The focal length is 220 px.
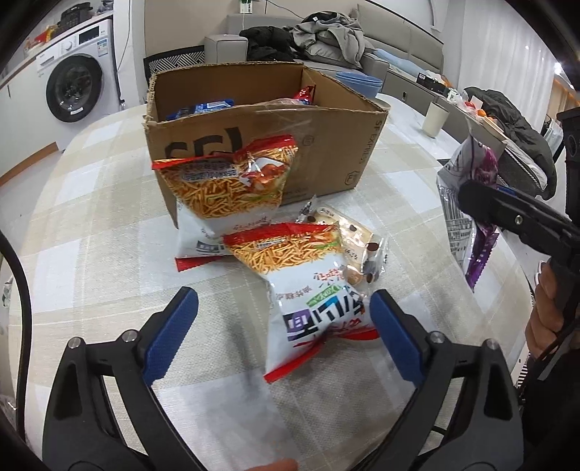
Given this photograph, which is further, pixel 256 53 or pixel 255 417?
pixel 256 53

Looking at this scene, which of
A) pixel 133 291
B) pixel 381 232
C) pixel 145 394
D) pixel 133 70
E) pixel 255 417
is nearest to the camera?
pixel 145 394

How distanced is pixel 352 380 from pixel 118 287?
0.823 feet

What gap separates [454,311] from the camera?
0.203 m

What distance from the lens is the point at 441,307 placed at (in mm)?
207

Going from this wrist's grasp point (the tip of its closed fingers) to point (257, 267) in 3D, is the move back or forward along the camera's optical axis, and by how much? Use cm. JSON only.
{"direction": "forward", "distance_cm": 3.0}

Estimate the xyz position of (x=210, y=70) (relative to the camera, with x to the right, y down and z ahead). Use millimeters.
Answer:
(-103, -222, 239)

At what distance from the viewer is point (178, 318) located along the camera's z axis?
0.088 metres

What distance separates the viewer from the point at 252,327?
0.605ft

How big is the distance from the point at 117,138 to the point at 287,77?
38.5 centimetres

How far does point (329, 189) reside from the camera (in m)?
0.284

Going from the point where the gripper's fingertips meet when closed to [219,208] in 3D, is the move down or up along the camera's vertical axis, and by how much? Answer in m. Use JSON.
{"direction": "up", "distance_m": 0.051}

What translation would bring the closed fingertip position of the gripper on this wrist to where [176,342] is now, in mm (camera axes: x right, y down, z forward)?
(-49, 17, -47)

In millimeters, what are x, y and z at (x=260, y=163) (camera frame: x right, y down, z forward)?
(-19, -50, 165)

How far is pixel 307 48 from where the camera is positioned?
1666 mm

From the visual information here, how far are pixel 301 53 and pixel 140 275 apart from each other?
233.7 cm

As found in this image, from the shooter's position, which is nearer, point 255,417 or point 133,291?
point 255,417

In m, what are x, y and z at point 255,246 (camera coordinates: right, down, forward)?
(-0.023, 0.013, 0.175)

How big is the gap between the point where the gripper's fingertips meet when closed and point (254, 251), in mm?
51

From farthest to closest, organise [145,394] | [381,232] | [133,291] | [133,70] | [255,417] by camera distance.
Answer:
[133,70]
[381,232]
[133,291]
[255,417]
[145,394]

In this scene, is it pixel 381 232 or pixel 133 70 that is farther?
pixel 133 70

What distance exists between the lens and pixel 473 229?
119 mm

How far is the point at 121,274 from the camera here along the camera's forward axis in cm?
19.5

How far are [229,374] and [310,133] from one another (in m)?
0.228

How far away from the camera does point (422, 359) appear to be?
61mm

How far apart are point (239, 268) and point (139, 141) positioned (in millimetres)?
353

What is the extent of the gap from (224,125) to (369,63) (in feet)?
8.008
